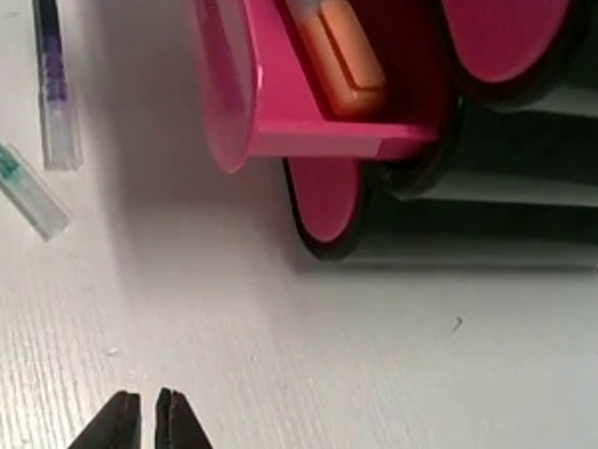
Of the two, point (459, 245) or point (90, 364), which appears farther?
point (459, 245)

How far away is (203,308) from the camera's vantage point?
335mm

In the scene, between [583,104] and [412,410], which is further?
[412,410]

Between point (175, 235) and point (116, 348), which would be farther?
point (175, 235)

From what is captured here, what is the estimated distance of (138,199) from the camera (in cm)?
34.5

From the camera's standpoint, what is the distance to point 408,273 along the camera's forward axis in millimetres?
395

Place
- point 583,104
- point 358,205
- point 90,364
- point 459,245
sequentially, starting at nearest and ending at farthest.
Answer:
1. point 583,104
2. point 90,364
3. point 358,205
4. point 459,245

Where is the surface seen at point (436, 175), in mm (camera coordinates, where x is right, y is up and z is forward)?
(48, 17, 294)

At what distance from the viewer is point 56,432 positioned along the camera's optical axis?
281mm

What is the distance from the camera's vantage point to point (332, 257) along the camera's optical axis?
13.68 inches

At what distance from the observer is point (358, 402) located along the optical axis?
0.35 m

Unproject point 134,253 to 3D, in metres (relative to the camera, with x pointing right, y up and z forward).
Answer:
(-0.071, -0.012, 0.332)

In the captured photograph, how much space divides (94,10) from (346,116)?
5.95 inches

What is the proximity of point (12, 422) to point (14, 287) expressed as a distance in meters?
0.06

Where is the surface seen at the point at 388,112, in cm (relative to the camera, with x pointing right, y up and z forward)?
(3.3, 4.1, 31.0)

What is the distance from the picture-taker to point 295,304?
357mm

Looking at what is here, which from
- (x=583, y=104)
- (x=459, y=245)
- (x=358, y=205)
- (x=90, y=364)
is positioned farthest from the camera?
(x=459, y=245)

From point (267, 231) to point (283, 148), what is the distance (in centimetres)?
9.9

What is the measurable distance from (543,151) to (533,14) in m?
0.07

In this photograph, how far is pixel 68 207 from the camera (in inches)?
12.88

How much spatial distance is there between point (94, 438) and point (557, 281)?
0.37 meters

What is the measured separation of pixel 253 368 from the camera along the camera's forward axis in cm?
33.3

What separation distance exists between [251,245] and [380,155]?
87 millimetres
